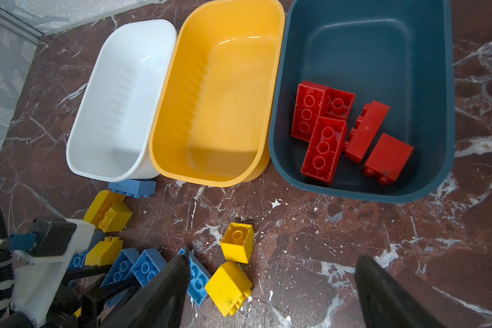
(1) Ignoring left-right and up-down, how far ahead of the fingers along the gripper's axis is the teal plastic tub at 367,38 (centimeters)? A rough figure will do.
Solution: Roughly 25 centimeters.
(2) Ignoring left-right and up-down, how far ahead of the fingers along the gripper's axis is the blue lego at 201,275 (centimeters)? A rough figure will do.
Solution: Roughly 11 centimeters.
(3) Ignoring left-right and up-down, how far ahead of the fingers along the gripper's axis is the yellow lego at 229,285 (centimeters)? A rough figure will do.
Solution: Roughly 8 centimeters.
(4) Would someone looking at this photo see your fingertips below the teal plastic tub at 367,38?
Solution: Yes.
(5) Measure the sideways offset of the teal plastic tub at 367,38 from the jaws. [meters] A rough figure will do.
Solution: Right 0.14 meters.
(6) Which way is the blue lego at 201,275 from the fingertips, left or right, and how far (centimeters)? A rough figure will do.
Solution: Left 9 centimeters.
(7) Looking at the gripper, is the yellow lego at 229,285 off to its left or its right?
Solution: Left.
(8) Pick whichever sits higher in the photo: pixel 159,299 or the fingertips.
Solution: The fingertips.
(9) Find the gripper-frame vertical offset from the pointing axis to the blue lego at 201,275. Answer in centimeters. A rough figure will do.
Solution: Down 18 centimeters.
